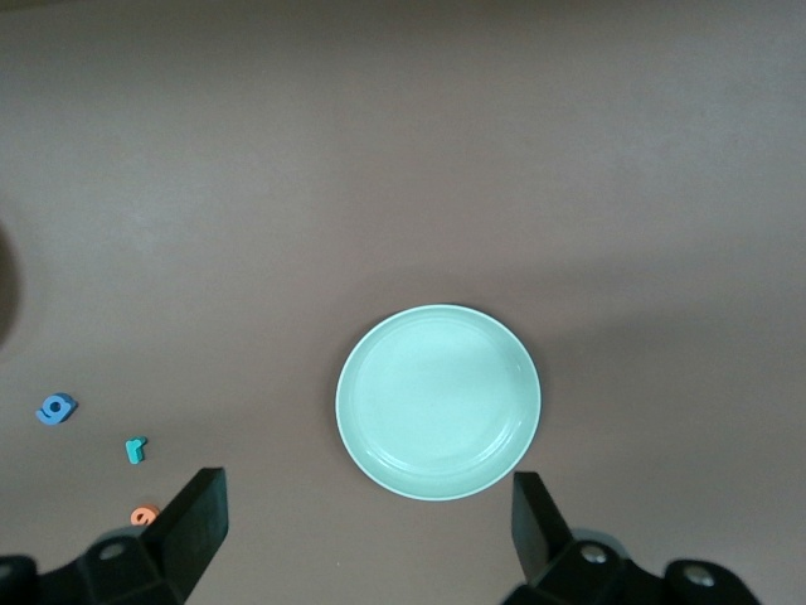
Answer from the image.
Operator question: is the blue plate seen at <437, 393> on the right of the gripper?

yes

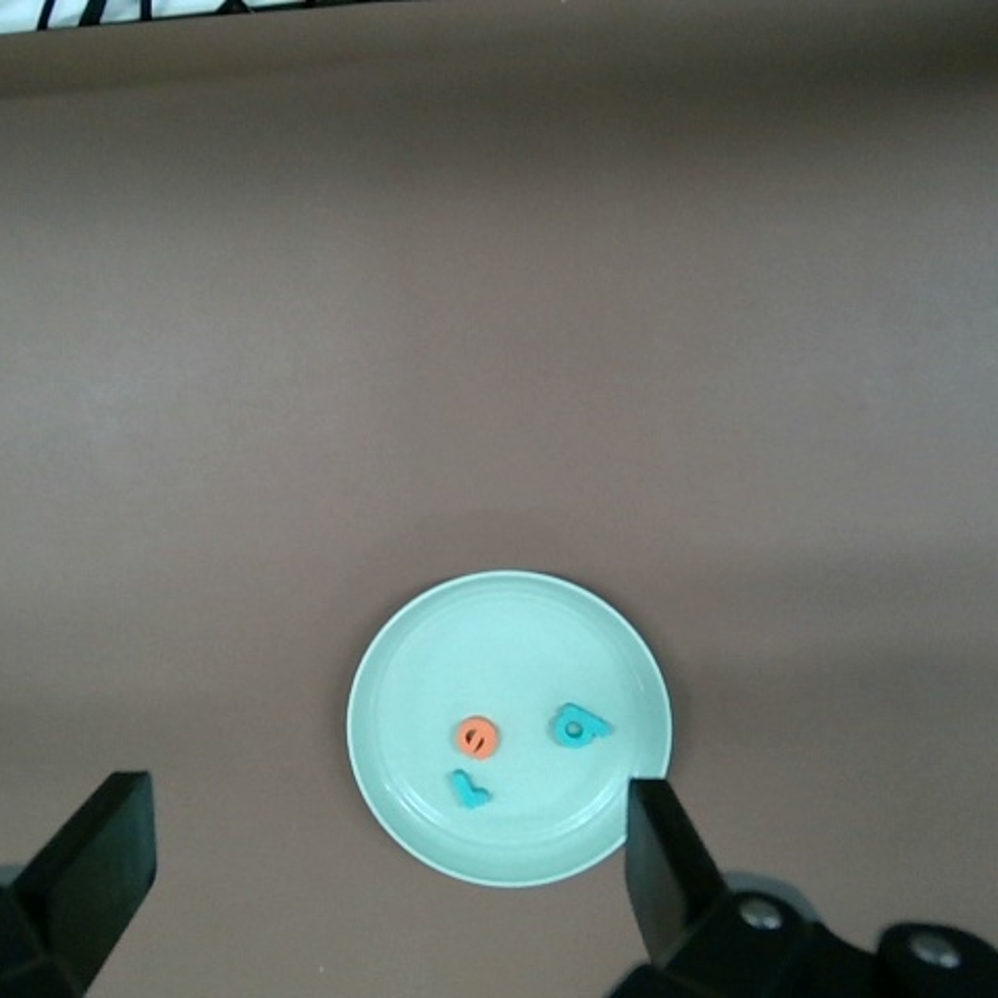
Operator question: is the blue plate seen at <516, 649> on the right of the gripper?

yes

